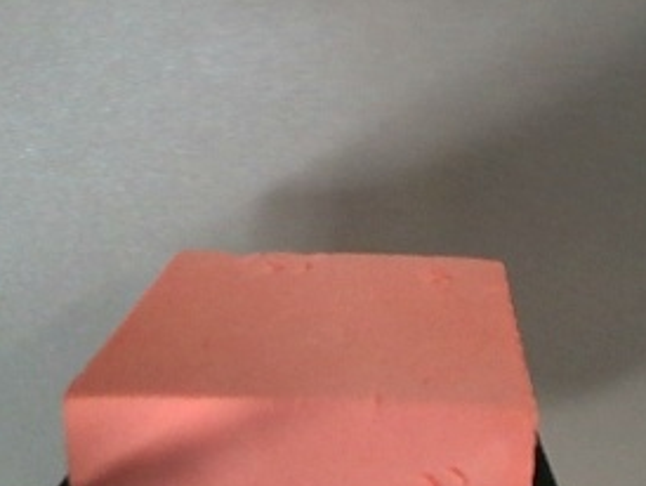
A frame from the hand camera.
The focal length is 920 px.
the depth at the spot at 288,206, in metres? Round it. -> 0.22 m
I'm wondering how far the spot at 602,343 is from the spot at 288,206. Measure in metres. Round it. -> 0.08 m
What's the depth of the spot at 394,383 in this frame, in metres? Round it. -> 0.12 m
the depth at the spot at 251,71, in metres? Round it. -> 0.22 m
